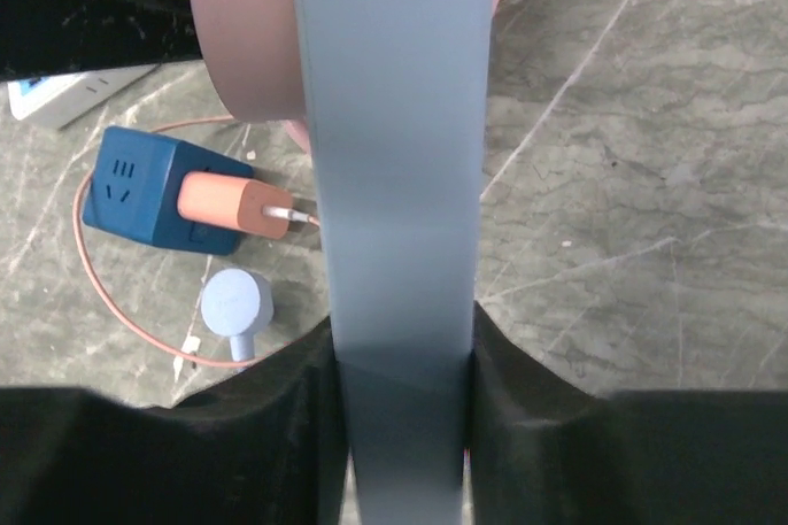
<question>If I poke the white power strip on its right side, will it slide toward the centre of the photo?</question>
<answer>No.</answer>
<question>Suppose the image is cut in two down the middle and only the right piece is saved. Is the white power strip in the saved piece?</question>
<answer>No.</answer>
<question>If only the left half of the picture were kept, would the plug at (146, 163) be cropped out?</question>
<answer>No.</answer>
